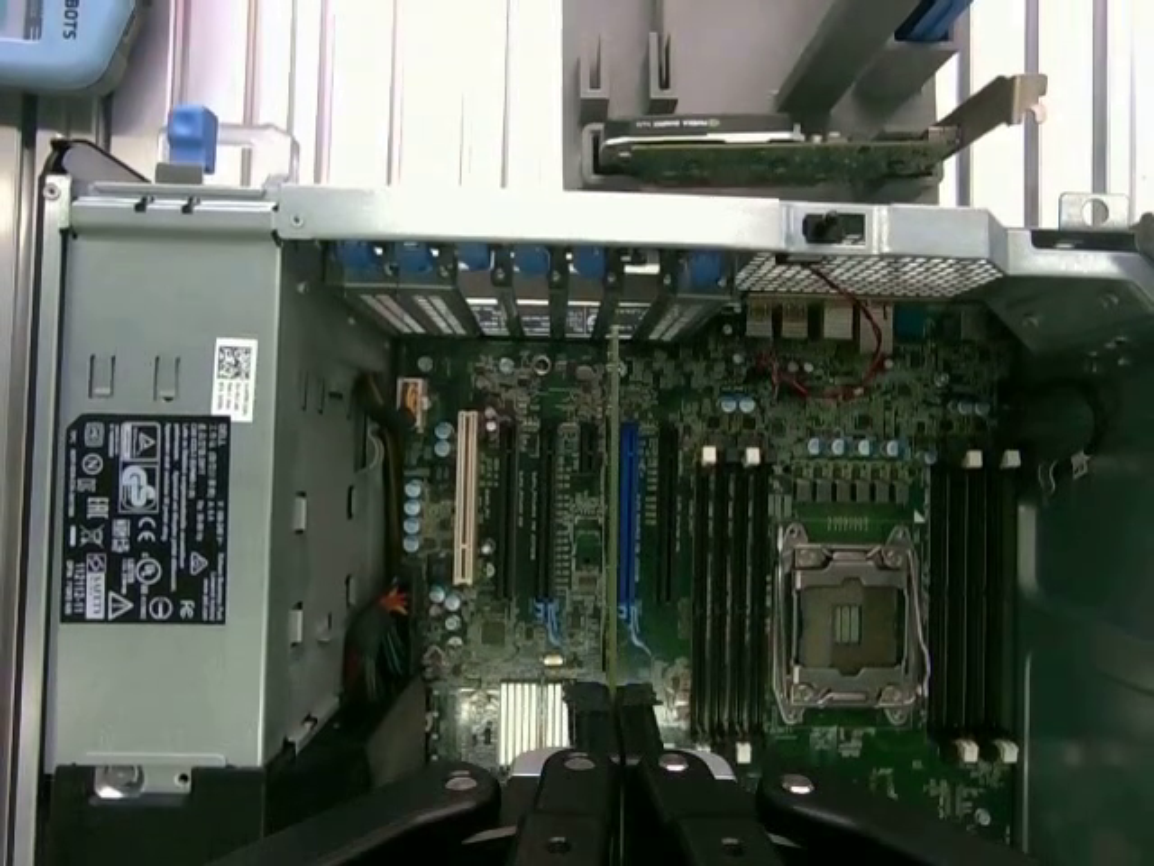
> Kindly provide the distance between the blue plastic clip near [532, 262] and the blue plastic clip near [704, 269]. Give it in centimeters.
6.0 cm
